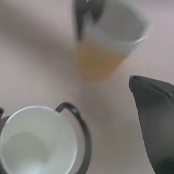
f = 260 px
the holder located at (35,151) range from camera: 12.4 in
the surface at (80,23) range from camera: 10.7 in
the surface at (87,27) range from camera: 10.6 in
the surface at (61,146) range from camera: 10.7 in
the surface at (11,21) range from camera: 14.6 in
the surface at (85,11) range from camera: 10.1 in
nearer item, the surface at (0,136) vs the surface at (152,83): The surface at (152,83)
